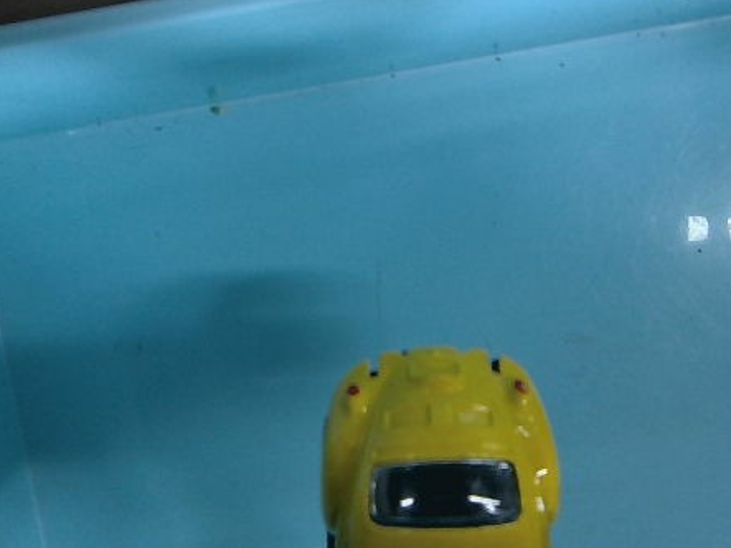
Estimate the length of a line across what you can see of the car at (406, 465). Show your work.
Actual span ≈ 4.0 cm
Endpoints: (324, 465), (556, 465)
Apparent span = 556 − 324 = 232 px
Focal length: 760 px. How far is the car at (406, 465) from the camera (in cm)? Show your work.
Distance = focal length × actual span / apparent span = 760 × 4.0 / 232 = 13.1 cm
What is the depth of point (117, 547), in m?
0.235
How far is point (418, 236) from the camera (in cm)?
22.8
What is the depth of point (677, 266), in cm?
22.8
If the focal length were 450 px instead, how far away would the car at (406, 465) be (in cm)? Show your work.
Distance = focal length × actual span / apparent span = 450 × 4.0 / 232 = 7.8 cm
